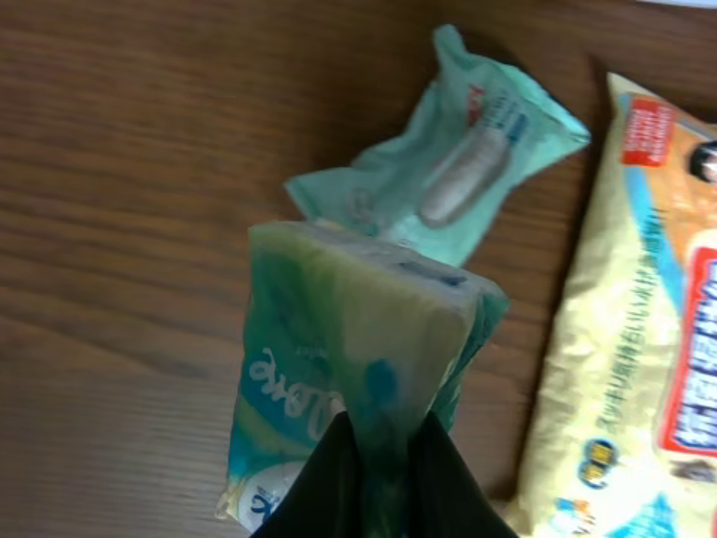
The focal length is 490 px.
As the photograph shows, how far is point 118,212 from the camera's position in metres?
0.215

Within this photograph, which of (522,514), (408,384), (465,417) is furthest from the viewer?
(465,417)

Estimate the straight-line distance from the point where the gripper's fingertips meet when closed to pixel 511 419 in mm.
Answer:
157

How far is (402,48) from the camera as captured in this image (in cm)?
22.2

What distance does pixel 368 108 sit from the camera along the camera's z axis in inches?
8.73

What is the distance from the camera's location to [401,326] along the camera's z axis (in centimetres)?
8.5

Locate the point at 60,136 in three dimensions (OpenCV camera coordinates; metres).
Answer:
(-0.128, -0.057, 0.212)

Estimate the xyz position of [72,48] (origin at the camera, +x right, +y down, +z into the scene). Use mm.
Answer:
(-123, -95, 212)

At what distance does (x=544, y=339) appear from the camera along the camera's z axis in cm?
23.0

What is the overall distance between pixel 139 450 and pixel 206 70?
0.561ft

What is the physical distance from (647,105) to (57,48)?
0.249 meters

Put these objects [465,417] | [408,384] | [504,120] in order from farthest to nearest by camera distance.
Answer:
[465,417], [504,120], [408,384]

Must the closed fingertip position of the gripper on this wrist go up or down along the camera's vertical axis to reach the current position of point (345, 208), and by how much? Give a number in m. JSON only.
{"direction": "up", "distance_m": 0.057}

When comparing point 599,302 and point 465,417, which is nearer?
point 599,302

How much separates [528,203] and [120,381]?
20.3 centimetres

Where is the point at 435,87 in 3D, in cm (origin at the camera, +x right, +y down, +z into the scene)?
(3.3, -7.7, 20.4)

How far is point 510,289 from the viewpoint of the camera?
22.8cm

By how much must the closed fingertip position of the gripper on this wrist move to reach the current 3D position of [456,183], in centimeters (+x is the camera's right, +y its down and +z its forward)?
(3.5, -6.7, 9.2)

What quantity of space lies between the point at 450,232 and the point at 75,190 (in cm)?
16.2

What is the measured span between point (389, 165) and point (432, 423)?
0.132 meters

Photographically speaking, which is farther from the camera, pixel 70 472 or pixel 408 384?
pixel 70 472

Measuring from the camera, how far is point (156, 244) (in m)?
0.217

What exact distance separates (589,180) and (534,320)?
7.3 centimetres

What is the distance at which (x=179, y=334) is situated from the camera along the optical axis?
0.218 meters

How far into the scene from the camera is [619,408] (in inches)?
7.60

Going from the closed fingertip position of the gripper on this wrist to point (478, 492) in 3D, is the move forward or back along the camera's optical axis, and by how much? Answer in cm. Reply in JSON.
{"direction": "back", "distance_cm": 3.2}

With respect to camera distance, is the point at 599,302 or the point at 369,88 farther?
the point at 369,88
